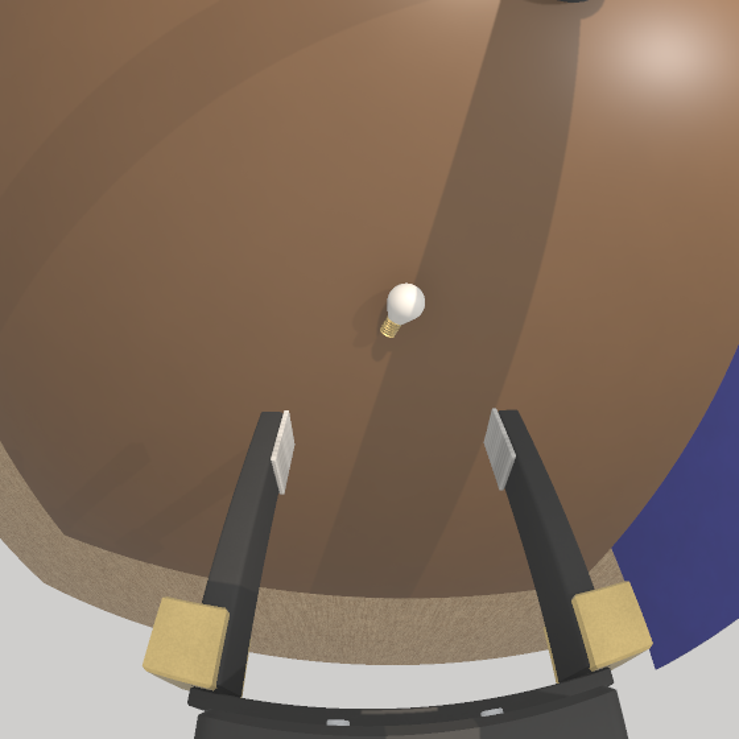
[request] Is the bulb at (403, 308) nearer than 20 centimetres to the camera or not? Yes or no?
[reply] no
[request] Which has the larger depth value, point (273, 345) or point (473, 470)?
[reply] point (473, 470)
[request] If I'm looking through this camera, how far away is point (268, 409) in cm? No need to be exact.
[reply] 32 centimetres
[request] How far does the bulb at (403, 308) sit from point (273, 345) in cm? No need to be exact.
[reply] 11 centimetres
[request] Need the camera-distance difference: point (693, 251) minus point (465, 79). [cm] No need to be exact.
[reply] 4 centimetres
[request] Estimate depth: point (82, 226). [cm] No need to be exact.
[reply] 23 centimetres
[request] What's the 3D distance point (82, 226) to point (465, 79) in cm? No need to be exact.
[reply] 31 centimetres
